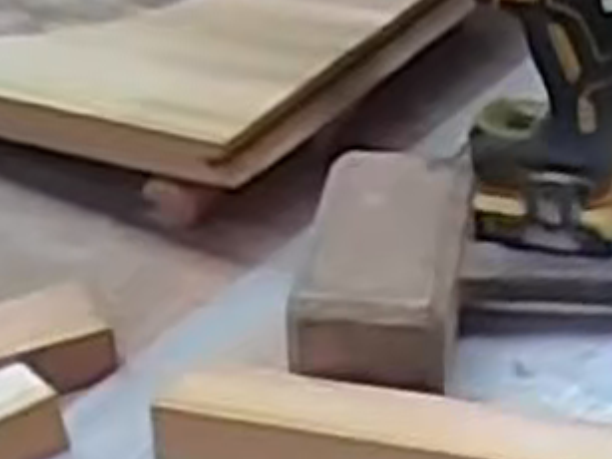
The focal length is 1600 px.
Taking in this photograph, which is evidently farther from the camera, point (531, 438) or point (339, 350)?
point (339, 350)

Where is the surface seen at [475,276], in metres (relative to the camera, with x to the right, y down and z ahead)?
(0.086, 0.024, 0.806)

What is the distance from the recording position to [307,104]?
891 millimetres

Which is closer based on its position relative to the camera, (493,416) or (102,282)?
(493,416)

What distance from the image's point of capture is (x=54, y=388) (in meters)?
0.796

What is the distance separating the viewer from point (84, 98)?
0.936 meters

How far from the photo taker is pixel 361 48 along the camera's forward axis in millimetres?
916

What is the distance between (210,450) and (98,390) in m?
0.091

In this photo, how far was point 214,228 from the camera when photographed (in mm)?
928

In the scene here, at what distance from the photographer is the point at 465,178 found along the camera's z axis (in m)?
0.837

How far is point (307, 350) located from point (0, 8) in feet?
1.945

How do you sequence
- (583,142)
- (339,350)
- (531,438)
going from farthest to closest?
(583,142)
(339,350)
(531,438)

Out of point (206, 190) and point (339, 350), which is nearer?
point (339, 350)

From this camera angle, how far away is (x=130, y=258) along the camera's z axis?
0.930 m

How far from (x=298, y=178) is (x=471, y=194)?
0.125 m

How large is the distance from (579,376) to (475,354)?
0.171 feet

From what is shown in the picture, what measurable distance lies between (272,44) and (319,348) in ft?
0.865

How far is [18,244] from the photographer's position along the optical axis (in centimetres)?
97.4

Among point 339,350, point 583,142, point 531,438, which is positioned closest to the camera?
point 531,438

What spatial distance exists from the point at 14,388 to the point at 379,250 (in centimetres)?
19.4

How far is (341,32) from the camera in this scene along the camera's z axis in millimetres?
945

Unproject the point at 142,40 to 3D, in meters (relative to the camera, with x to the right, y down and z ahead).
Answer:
(-0.098, -0.114, 0.981)

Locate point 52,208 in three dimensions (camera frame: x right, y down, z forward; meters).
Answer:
(-0.151, -0.013, 0.987)
